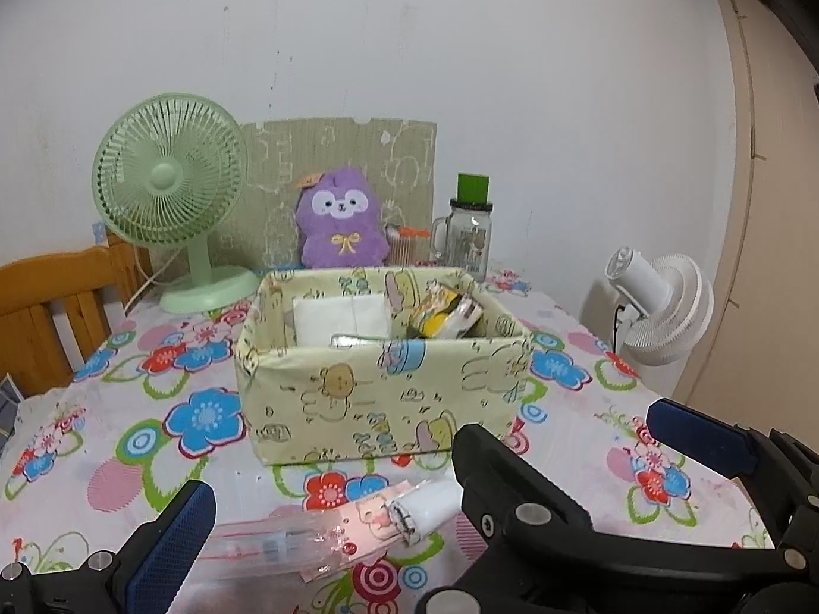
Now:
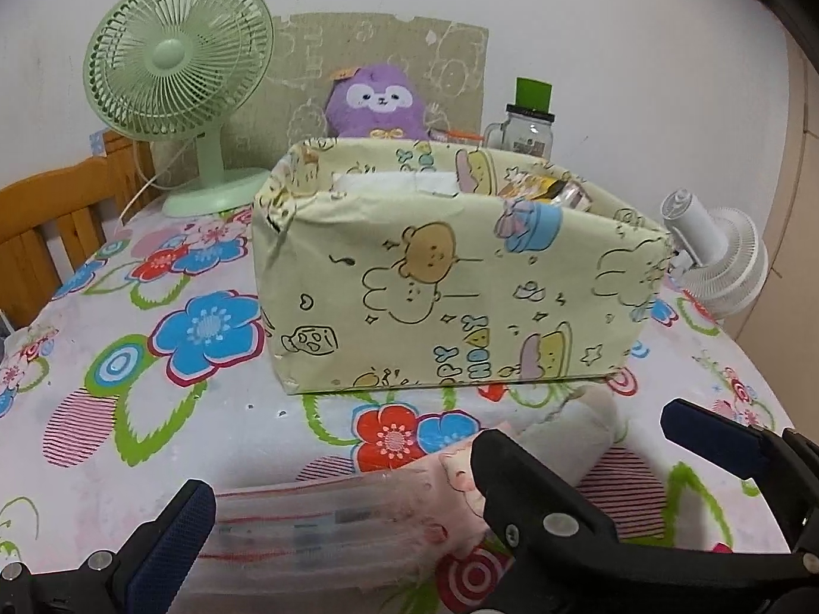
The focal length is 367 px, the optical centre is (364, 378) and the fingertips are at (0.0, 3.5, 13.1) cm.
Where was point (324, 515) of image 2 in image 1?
[280, 534]
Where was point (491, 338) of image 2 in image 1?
[391, 426]
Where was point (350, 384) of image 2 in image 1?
[302, 459]
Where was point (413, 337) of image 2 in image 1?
[337, 429]
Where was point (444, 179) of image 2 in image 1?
[375, 301]
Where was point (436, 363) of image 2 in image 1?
[356, 444]
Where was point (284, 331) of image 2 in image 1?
[257, 427]
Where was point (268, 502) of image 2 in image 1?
[247, 526]
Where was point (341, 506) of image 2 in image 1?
[290, 529]
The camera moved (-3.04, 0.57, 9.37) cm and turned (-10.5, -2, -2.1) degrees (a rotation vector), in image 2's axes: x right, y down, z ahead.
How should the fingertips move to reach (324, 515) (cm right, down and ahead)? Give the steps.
Match in image 1: (280, 534)
Lens distortion: too large to triangulate
Depth by eye ~ 13.3 cm
Right of the camera ~ -1.6 cm
Down from the camera ~ 5.2 cm
From the fingertips = (right, down, depth) - fingertips = (-1.6, 5.2, 13.3) - (0.0, 3.5, 13.1) = (-1.6, 1.7, 0.2) cm
If I closed now, would that point be between the fingertips? maybe
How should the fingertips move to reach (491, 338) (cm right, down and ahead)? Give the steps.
Match in image 1: (391, 426)
Lens distortion: small
Corrected for the turn = (391, 426) rotated by (10.5, 2, 2.1) degrees = (403, 360)
Disparity in x = 403 - 491 = -88 px
Pixels from centre = 403 - 364 = 39 px
Depth = (focal length * move right - pixels from centre * move ahead) / disparity = (367 * (-3.04) - 39 * 9.37) / (-88) = (-1115.68 - 365.43) / (-88) = -1481.11 / (-88) = 16.8 cm
Right of the camera ~ 6.1 cm
Down from the camera ~ -1.9 cm
From the fingertips = (right, down, depth) - fingertips = (6.1, -1.9, 16.8) - (0.0, 3.5, 13.1) = (6.1, -5.4, 3.7) cm
If I closed now, would that point be between the fingertips? no
